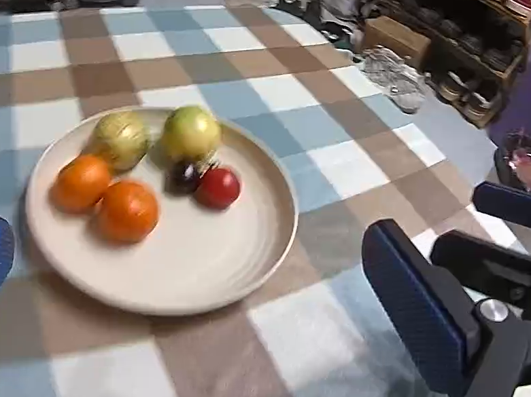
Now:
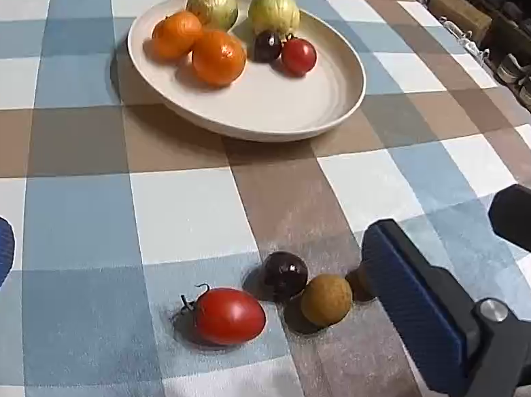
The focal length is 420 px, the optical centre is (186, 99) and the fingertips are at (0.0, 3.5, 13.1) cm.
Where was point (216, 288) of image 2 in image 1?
out of view
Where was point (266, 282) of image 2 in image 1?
out of view
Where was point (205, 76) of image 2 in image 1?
[117, 233]
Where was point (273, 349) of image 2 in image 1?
out of view
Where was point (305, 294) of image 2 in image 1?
out of view
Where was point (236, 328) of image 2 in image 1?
out of view
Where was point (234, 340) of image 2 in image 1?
out of view
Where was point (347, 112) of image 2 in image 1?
[279, 258]
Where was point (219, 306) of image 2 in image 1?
out of view
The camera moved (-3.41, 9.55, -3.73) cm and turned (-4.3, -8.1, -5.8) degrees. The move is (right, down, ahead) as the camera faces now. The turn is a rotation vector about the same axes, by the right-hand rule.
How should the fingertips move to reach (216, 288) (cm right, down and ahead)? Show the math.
In image 1: out of view, so can't triangulate
Depth ≈ 20.9 cm
Right of the camera ≈ 1.6 cm
Down from the camera ≈ 10.2 cm
From the fingertips = (right, down, depth) − fingertips = (1.6, 10.2, 20.9) − (0.0, 3.5, 13.1) = (1.6, 6.7, 7.8) cm
Between the fingers? no
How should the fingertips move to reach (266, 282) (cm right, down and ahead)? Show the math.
In image 1: out of view, so can't triangulate
Depth ≈ 22.3 cm
Right of the camera ≈ 4.6 cm
Down from the camera ≈ 10.6 cm
From the fingertips = (right, down, depth) − fingertips = (4.6, 10.6, 22.3) − (0.0, 3.5, 13.1) = (4.6, 7.1, 9.2) cm
Between the fingers? no
